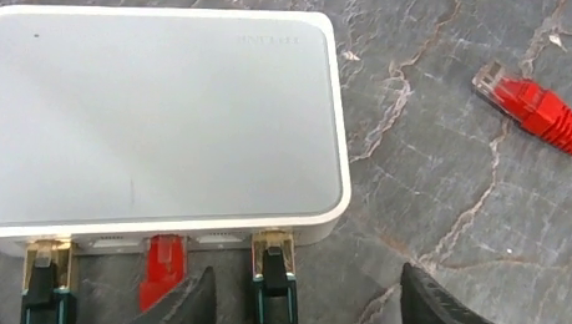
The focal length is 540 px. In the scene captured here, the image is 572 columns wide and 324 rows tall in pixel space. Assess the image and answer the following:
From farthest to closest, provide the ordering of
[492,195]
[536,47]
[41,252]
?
[536,47] > [492,195] > [41,252]

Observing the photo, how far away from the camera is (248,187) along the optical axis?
14.7 cm

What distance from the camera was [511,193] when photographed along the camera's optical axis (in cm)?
17.6

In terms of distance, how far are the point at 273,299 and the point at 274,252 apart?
0.043 feet

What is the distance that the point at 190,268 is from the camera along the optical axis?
16.1cm

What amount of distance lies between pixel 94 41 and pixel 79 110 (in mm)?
22

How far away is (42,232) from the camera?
0.138 meters

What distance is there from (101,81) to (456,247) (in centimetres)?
11.7

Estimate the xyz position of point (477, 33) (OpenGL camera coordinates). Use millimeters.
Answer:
(71, 47, -201)

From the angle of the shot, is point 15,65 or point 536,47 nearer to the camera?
point 15,65

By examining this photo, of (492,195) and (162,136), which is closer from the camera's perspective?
(162,136)

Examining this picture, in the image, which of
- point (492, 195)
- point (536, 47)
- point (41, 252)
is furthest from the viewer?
point (536, 47)

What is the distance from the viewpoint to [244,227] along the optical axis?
0.474 feet

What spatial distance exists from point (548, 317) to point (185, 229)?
0.114 meters

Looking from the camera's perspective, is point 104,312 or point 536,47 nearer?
point 104,312

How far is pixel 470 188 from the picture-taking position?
0.576 feet

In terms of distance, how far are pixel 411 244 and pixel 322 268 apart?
0.030 meters

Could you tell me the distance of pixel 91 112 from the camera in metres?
0.151

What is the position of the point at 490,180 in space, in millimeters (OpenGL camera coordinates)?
(68, -6, -177)

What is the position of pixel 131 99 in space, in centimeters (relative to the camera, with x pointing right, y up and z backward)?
(-4.2, 1.7, -15.4)

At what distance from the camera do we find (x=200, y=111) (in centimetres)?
15.4

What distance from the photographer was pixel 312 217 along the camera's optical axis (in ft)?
0.477

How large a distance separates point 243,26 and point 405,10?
69 mm
